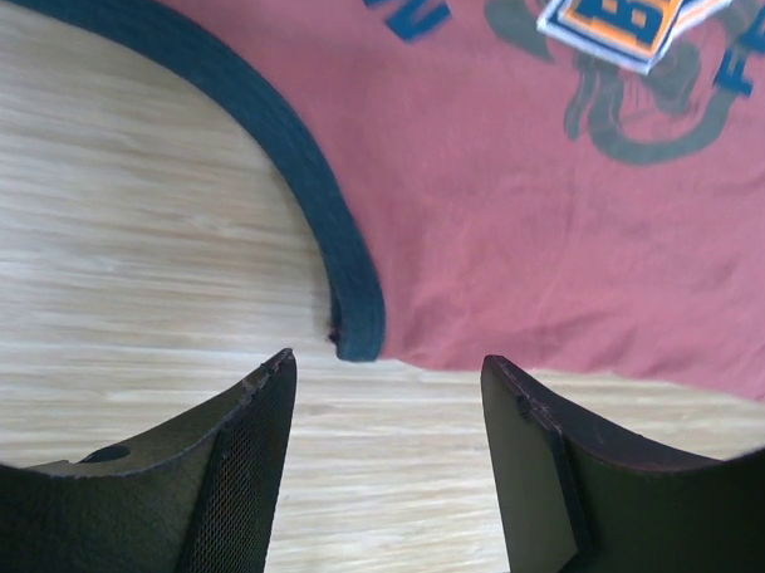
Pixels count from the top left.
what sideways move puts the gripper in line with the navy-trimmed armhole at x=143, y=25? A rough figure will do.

left by 7 cm

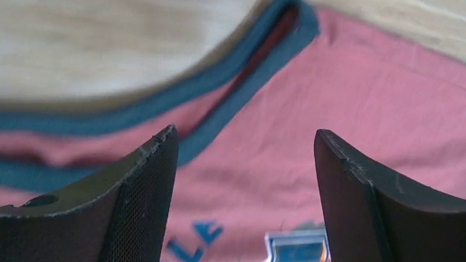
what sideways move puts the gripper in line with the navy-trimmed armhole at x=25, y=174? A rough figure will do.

left by 11 cm

